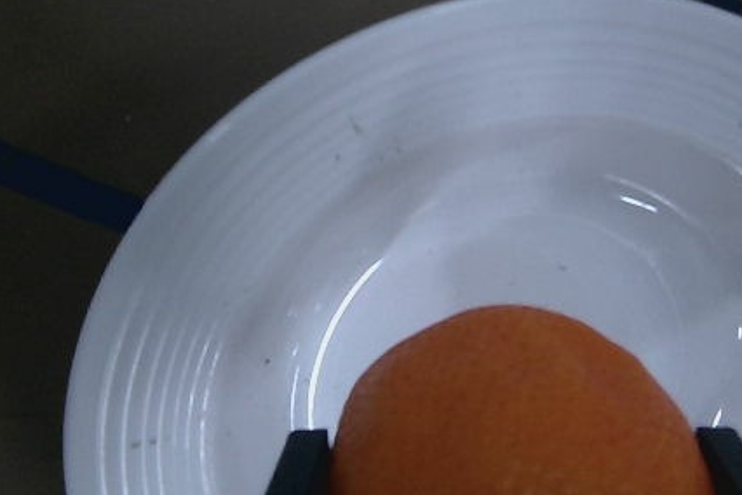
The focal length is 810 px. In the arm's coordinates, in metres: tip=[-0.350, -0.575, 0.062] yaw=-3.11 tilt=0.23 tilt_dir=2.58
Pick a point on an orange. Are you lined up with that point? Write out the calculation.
Orange: pixel (514, 454)
Spot straight below the gripper: (445, 333)
Offset right in the picture ~ -0.006 m, after correcting for the viewing angle (in raw pixels, the point is right of the landing spot)
Offset up in the picture ~ 0.022 m, after correcting for the viewing angle (in raw pixels, the point is below the landing spot)
Picture right, in the arm's axes = (cos(yaw), sin(yaw)) = (cos(-3.11), sin(-3.11)) = (-1.000, -0.032)
Picture up, in the arm's axes = (-sin(yaw), cos(yaw)) = (0.032, -1.000)
Move = offset right * picture right + offset up * picture up = -0.006 * (-1.000, -0.032) + 0.022 * (0.032, -1.000) = (0.007, -0.022) m
Target = tip + move = (-0.350, -0.575) + (0.007, -0.022) = (-0.343, -0.597) m
Length of the move = sqrt(0.007**2 + (-0.022)**2) = 0.023 m
Lined up (within 0.02 m)? 0.023 >= 0.02, so no
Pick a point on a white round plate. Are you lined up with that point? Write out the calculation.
White round plate: pixel (626, 161)
Spot straight below the gripper: (445, 333)
Offset right in the picture ~ 0.042 m
Offset up in the picture ~ 0.051 m
Picture right, in the arm's axes = (cos(yaw), sin(yaw)) = (cos(-3.11), sin(-3.11)) = (-1.000, -0.032)
Picture up, in the arm's axes = (-sin(yaw), cos(yaw)) = (0.032, -1.000)
Move = offset right * picture right + offset up * picture up = 0.042 * (-1.000, -0.032) + 0.051 * (0.032, -1.000) = (-0.040, -0.052) m
Target = tip + move = (-0.350, -0.575) + (-0.040, -0.052) = (-0.390, -0.627) m
Length of the move = sqrt((-0.040)**2 + (-0.052)**2) = 0.066 m
Lined up (within 0.02 m)? 0.066 >= 0.02, so no
